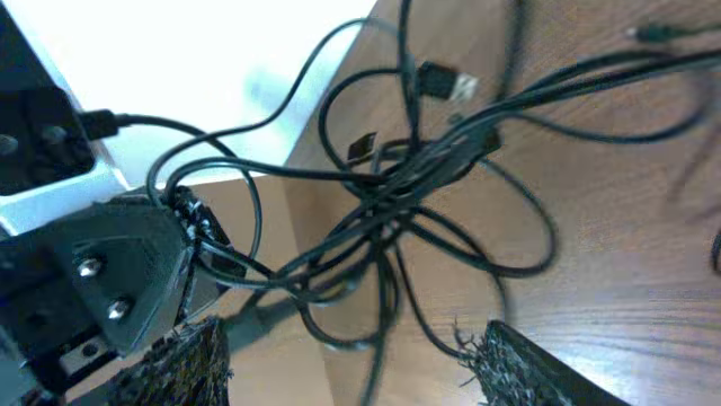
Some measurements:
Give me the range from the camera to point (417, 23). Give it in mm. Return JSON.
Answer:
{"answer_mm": 387}
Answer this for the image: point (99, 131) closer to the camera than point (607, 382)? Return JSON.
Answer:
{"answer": true}
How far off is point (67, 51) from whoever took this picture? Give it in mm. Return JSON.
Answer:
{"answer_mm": 421}
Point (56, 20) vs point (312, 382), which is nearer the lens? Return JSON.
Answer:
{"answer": "point (56, 20)"}
